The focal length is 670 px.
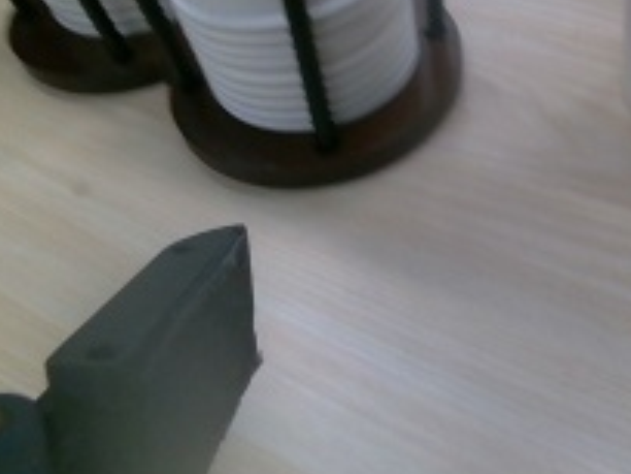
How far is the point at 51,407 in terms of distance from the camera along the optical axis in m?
0.070

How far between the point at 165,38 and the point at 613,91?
6.08 inches

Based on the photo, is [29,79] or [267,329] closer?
[267,329]

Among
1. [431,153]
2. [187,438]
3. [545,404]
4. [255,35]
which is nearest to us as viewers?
[187,438]

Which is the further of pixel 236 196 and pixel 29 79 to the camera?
pixel 29 79

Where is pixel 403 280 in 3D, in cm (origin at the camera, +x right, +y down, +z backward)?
(2.6, 1.3, -19.6)

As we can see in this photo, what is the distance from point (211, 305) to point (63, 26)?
9.66 inches

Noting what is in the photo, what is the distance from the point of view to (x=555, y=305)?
178mm

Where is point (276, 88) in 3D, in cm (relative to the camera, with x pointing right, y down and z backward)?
(-1.1, -4.6, -21.2)

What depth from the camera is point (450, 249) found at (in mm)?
198

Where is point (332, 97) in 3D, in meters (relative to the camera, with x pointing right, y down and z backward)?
(0.006, -0.044, -0.215)

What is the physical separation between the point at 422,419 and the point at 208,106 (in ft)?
0.438

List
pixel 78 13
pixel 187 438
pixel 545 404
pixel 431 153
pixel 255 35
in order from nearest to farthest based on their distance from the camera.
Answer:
pixel 187 438 < pixel 545 404 < pixel 255 35 < pixel 431 153 < pixel 78 13

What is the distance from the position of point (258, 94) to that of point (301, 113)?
14mm

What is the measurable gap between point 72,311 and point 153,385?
157 mm

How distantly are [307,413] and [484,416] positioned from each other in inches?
1.80

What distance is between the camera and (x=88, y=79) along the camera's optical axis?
0.902 ft

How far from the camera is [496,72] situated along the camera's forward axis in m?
0.239

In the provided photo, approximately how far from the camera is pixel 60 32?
0.294 m

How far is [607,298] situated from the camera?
0.175 meters

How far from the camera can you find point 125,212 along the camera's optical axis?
239mm

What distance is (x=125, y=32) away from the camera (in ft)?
0.917
